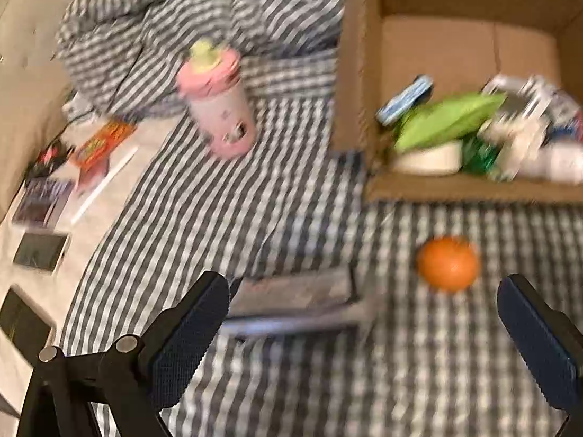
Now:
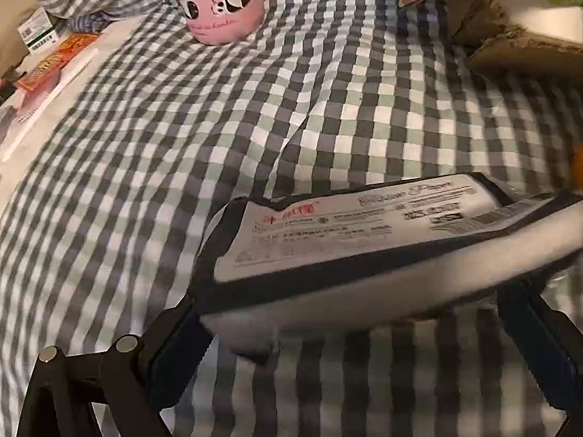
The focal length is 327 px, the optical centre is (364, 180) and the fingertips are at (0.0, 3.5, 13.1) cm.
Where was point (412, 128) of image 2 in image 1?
[330, 234]
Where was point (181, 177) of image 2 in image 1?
[210, 259]
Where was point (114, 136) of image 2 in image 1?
[166, 226]
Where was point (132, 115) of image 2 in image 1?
[176, 213]
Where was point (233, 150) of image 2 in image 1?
[237, 245]
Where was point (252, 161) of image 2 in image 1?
[246, 251]
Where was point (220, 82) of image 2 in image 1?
[229, 197]
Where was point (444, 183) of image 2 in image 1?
[332, 273]
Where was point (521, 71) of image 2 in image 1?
[401, 199]
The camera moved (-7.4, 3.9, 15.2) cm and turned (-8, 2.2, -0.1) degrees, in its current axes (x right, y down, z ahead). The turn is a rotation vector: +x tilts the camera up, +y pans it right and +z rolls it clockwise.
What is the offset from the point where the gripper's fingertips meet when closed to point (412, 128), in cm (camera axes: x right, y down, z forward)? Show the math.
In image 1: (330, 234)
Lens distortion: small
With the camera's turn undone = (330, 234) rotated by (8, -2.2, 0.1) degrees = (318, 188)
Parallax in x = 318 - 412 = -94 px
Pixels from centre = 318 - 364 = -46 px
Depth = (focal length * move right - pixels from centre * move ahead) / parallax = (327 * (-7.4) - (-46) * 15.2) / (-94) = (-2419.8 - (-699.2)) / (-94) = -1720.6 / (-94) = 18.3 cm
Right of the camera = (x - centre x) * depth / focal length = (412 - 364) * 18.3 / 327 = 2.7 cm
Down from the camera = (y - centre y) * depth / focal length = (128 - 180) * 18.3 / 327 = -2.9 cm
Offset = (right, down, depth) - fingertips = (2.7, -2.9, 18.3) - (0.0, 3.5, 13.1) = (2.7, -6.4, 5.2) cm
If I closed now, would that point be between the fingertips? no
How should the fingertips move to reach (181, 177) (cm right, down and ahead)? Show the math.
In image 1: (210, 259)
Lens distortion: too large to triangulate
Depth by eye: about 15.6 cm
Right of the camera: about -9.8 cm
Down from the camera: about -0.2 cm
Offset = (right, down, depth) - fingertips = (-9.8, -0.2, 15.6) - (0.0, 3.5, 13.1) = (-9.8, -3.7, 2.5) cm
If I closed now, would that point be between the fingertips? no
